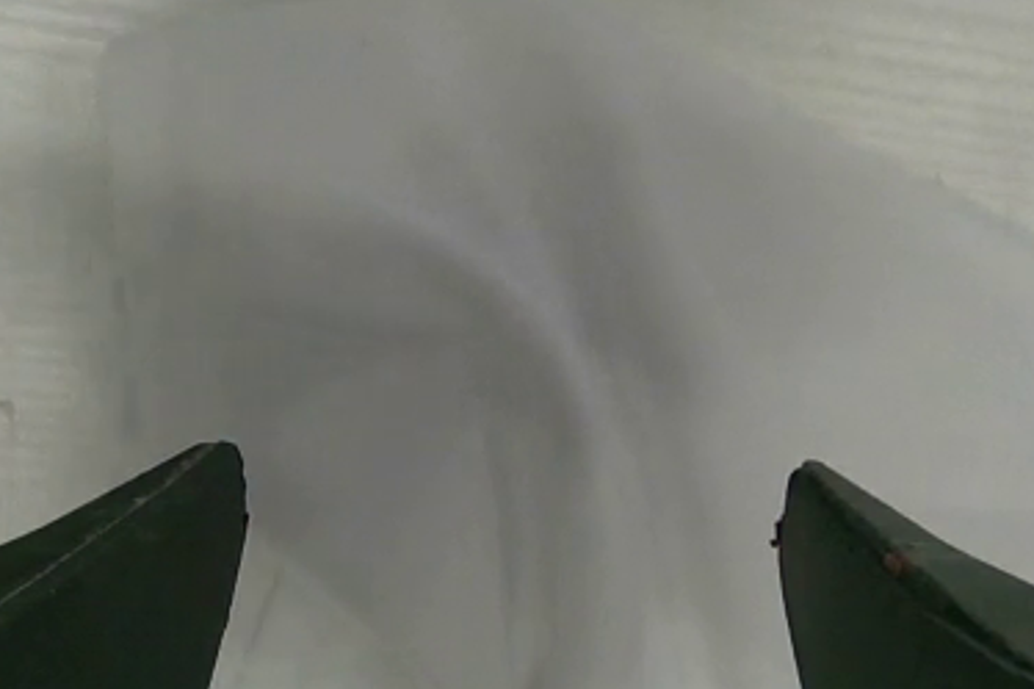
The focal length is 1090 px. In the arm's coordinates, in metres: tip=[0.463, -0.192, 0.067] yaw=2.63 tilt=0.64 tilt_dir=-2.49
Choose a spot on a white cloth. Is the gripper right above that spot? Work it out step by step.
White cloth: at (523, 300)
Where the gripper would land: (444, 373)
Gap right in the image: about 0.015 m
Gap up in the image: about 0.013 m
Image right, in the arm's axes = (cos(yaw), sin(yaw)) = (cos(2.63), sin(2.63)) = (-0.872, 0.490)
Image up, in the arm's axes = (-sin(yaw), cos(yaw)) = (-0.490, -0.872)
Move = gap right * image right + gap up * image up = 0.015 * (-0.872, 0.490) + 0.013 * (-0.490, -0.872) = (-0.019, -0.004) m
Target = tip + move = (0.463, -0.192) + (-0.019, -0.004) = (0.444, -0.196) m
Length of the move = sqrt((-0.019)^2 + (-0.004)^2) = 0.019 m
Lined up (within 0.02 m)? 0.019 < 0.02, so yes
